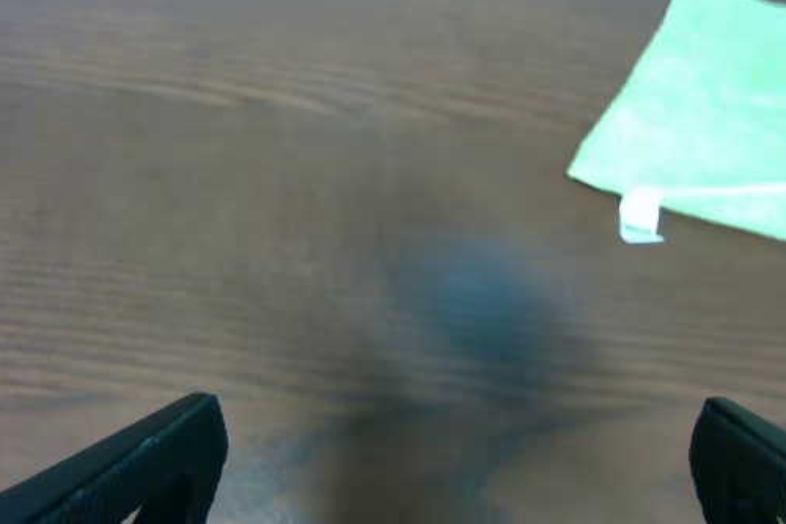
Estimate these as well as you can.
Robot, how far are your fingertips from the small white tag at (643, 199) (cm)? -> Close to 26.2cm.
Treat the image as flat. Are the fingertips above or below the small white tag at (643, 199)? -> In the image, the fingertips are below the small white tag at (643, 199).
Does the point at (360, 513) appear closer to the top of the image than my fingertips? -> No.
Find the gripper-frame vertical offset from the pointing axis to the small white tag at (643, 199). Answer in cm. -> Move 4.4cm down.
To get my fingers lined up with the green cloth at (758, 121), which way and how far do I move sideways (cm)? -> My estimate is 22.3cm to the right.
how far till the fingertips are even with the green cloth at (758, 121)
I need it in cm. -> 30.2cm from the fingertips.
